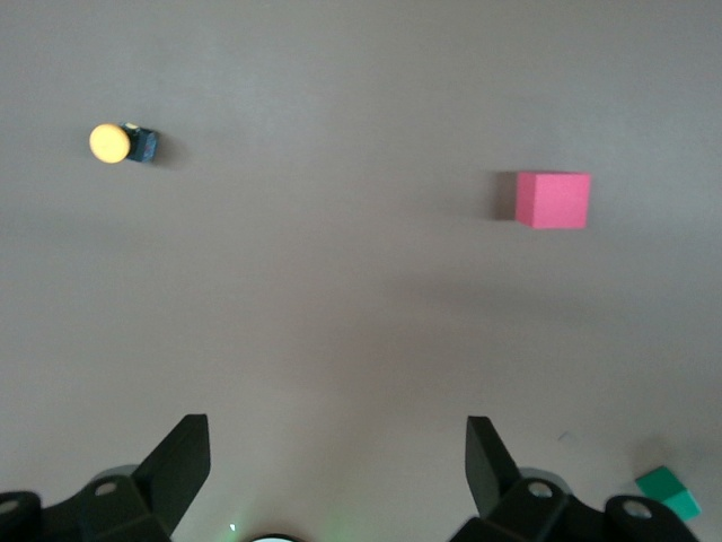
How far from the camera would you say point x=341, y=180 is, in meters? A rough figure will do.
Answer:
The depth is 0.53 meters.
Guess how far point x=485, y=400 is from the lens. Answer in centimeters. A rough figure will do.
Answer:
About 62 centimeters from the camera.
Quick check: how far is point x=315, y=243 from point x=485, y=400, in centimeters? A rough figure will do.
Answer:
That's roughly 32 centimeters.
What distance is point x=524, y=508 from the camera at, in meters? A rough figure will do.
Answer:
About 0.10 meters from the camera.
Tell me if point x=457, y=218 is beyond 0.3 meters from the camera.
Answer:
yes
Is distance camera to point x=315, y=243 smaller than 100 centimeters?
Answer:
yes
